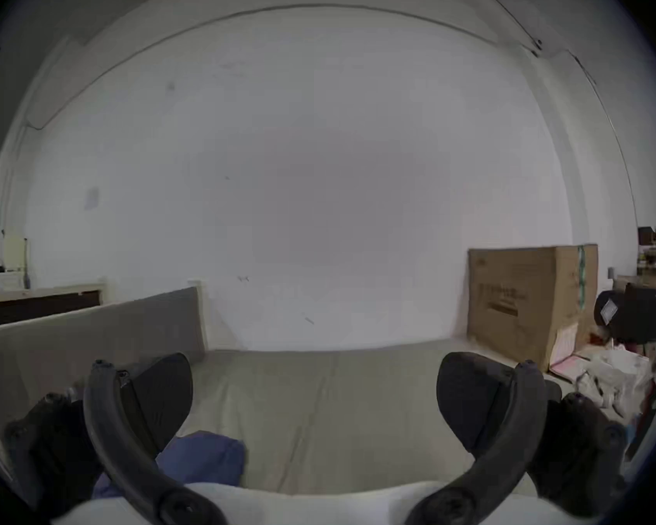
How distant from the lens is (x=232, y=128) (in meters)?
1.046

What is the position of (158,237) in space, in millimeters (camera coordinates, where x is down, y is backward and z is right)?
(-139, -1054, -1007)

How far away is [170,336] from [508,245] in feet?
6.272

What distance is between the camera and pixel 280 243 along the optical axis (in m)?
1.084

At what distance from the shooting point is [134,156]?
101.8 cm

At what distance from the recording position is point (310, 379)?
805mm

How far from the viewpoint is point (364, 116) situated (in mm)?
1066

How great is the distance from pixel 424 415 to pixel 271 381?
562mm

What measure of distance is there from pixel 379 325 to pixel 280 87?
4.931 feet

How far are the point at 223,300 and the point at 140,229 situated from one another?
29.48 inches

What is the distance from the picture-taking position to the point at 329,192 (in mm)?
1081

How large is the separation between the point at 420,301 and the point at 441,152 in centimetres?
86.2

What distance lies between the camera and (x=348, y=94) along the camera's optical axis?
41.60 inches

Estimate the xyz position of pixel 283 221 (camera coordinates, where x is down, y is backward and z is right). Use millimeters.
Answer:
(-204, -1080, -221)

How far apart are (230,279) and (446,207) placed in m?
1.240

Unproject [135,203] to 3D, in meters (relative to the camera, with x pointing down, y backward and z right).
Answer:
(-0.371, -1.035, -1.252)

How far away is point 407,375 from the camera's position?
0.815 m

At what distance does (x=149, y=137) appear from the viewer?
40.10 inches
